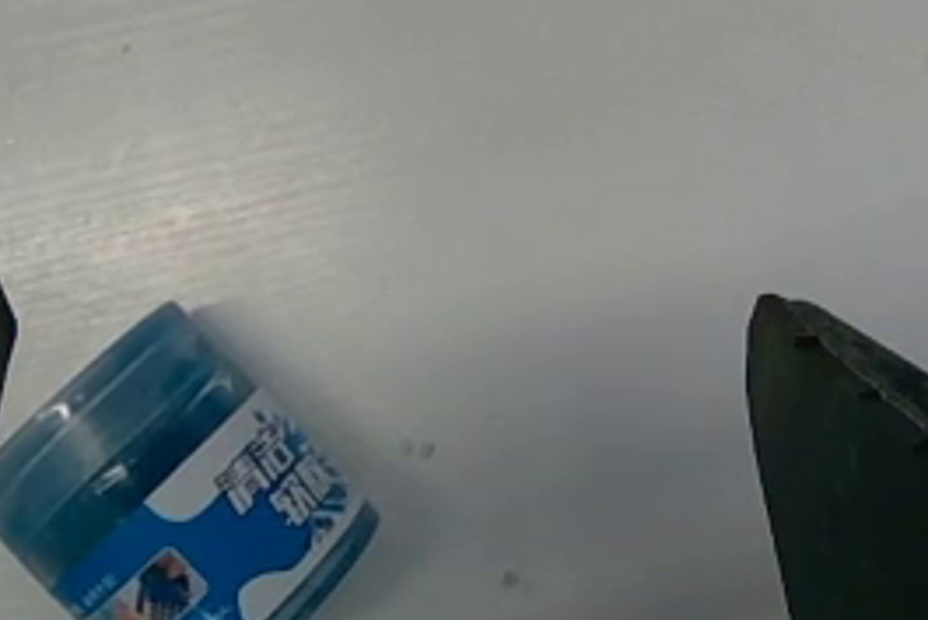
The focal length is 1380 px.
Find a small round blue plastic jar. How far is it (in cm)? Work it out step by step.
Location: (162, 499)
Opposite edges: (71, 612), (284, 410)
Apparent size = √((284 − 71)² + (612 − 410)²) = 294 px
Real size ≈ 6.1 cm
Distance from the camera = focal length × real size ÷ apparent size = 1380 × 6.1 ÷ 294 = 28.6 cm
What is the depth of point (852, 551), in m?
0.112
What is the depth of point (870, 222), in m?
0.361
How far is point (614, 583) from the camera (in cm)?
34.8
